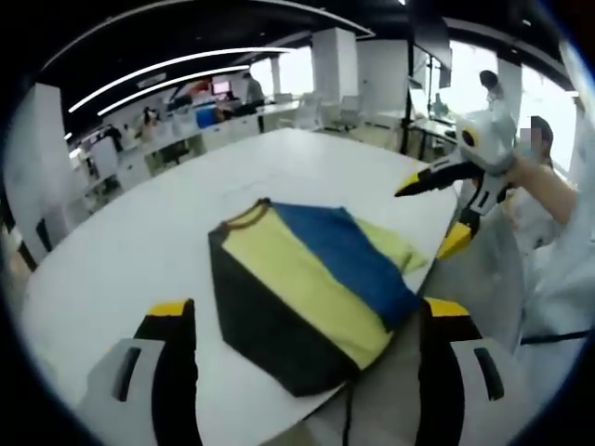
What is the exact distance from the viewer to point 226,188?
627mm

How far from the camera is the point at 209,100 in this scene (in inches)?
178.78

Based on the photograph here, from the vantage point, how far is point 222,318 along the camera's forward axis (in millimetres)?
263

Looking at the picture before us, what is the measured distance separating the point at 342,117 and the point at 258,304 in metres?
3.80

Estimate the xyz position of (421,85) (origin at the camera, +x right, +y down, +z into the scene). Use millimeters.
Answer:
(682, -782, 810)

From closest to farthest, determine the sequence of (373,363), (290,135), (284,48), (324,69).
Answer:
(373,363) → (290,135) → (324,69) → (284,48)

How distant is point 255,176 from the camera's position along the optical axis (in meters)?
0.68

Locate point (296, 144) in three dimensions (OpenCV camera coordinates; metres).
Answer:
(-0.048, -0.377, 0.965)

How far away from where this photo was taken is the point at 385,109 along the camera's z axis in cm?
403.1

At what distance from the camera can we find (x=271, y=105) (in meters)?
3.62

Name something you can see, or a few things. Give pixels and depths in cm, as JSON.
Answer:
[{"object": "folded garment", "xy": [307, 288], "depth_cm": 30.7}, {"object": "white table", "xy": [139, 232], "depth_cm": 46.1}]

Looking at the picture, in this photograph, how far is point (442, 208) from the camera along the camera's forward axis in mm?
468

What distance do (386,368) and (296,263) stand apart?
23.9cm

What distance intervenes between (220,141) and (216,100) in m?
3.32

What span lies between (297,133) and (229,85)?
14.793ft

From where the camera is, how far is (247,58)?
4514 millimetres

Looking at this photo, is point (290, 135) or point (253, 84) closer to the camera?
point (290, 135)
